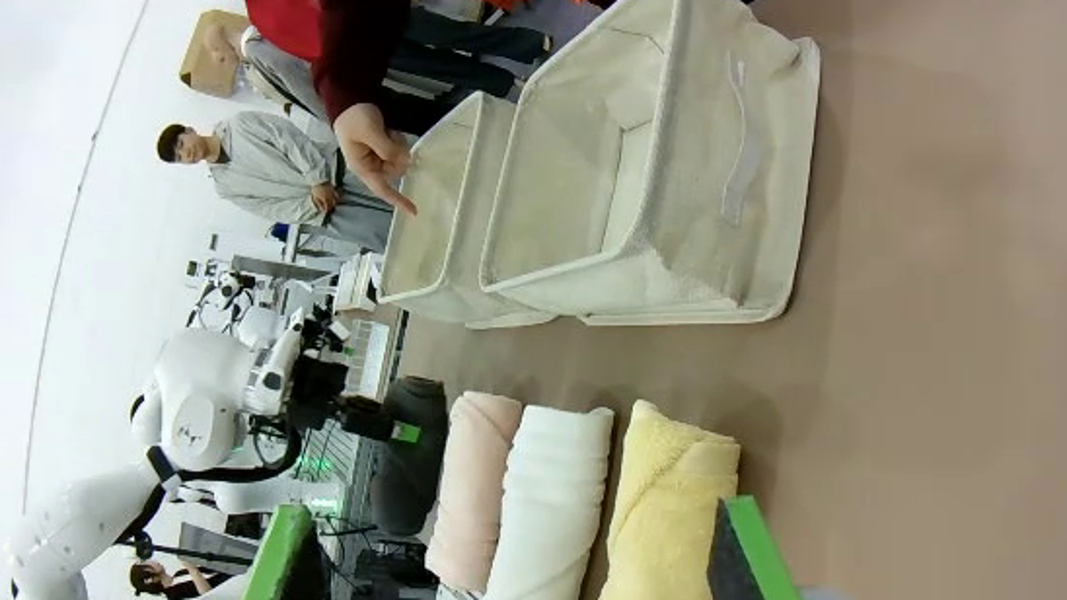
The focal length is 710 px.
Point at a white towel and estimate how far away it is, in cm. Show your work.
Pixel: (559, 456)
Opposite edges: (503, 518), (595, 535)
Apparent size = sqrt((595 - 503)**2 + (535 - 518)**2) = 94 px
Physical size ~ 7.9 cm
Distance from the camera = focal length * physical size / apparent size = 710 * 7.9 / 94 = 59.7 cm
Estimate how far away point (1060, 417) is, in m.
0.27
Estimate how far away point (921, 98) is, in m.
0.38
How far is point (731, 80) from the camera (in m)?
0.45
